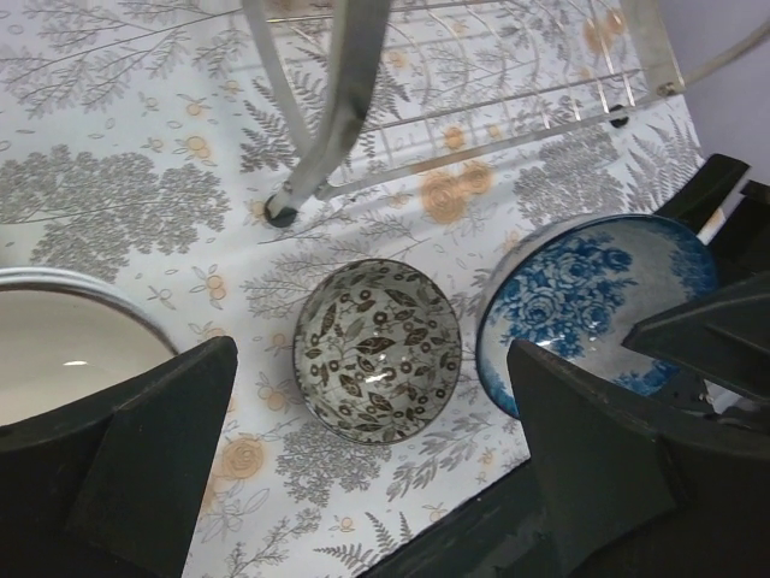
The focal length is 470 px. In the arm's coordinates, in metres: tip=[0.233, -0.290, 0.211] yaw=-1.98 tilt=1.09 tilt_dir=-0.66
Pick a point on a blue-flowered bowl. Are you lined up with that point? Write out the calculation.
Blue-flowered bowl: at (590, 276)
Going straight down, the gripper lands at: (252, 359)
Error right in the picture ≈ 0.145 m
Error up in the picture ≈ 0.043 m
Picture right, in the arm's axes = (cos(yaw), sin(yaw)) = (cos(-1.98), sin(-1.98)) = (-0.398, -0.917)
Picture up, in the arm's axes = (-sin(yaw), cos(yaw)) = (0.917, -0.398)
Move = error right × picture right + error up × picture up = 0.145 × (-0.398, -0.917) + 0.043 × (0.917, -0.398) = (-0.018, -0.150) m
New position = tip + move = (0.233, -0.290) + (-0.018, -0.150) = (0.215, -0.440) m
Distance to move = √((-0.018)² + (-0.150)²) = 0.151 m
Lined up (within 0.02 m)? 0.151 ≥ 0.02, so no
